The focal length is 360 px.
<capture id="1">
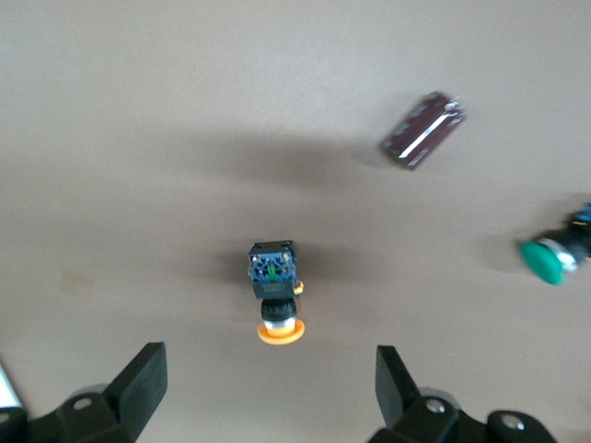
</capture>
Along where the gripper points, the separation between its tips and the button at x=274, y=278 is 112 millimetres.
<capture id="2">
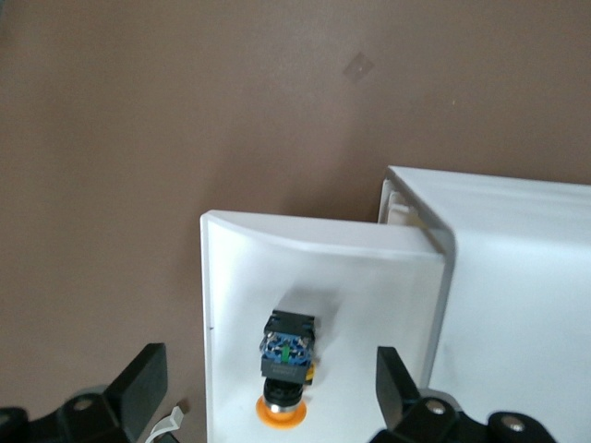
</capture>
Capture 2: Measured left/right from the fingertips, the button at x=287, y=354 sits 4 millimetres to the right.
